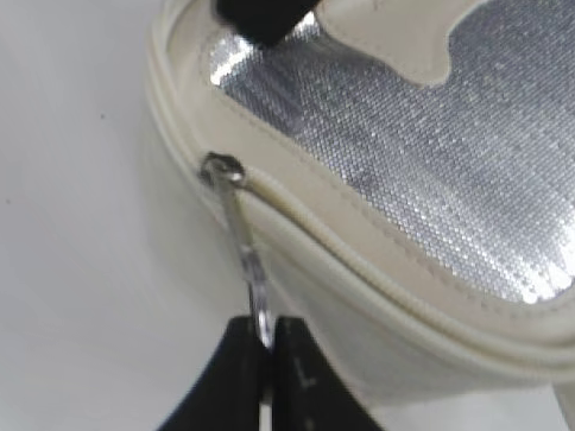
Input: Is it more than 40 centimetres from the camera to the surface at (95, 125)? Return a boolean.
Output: False
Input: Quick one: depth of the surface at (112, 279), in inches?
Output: 9.3 inches
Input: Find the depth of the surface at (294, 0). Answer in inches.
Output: 6.6 inches
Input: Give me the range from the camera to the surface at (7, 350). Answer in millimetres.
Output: 218 millimetres
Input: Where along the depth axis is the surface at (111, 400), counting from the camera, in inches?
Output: 8.5 inches
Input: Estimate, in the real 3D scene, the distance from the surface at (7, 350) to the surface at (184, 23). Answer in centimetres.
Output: 14.2 centimetres
